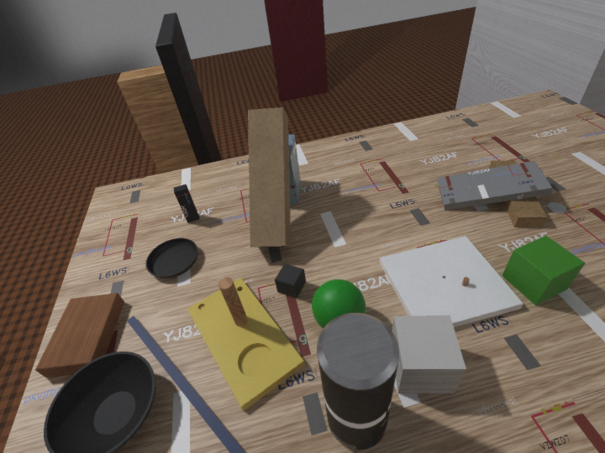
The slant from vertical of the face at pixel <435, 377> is 0°.
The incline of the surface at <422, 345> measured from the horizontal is 0°.
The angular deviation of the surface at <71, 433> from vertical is 52°.
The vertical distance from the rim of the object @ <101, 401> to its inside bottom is 2.7 centimetres.
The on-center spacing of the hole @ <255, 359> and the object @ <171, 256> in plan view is 20.0 centimetres.
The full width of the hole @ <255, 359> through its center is 3.6 centimetres.
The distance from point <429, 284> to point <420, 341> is 10.6 centimetres.
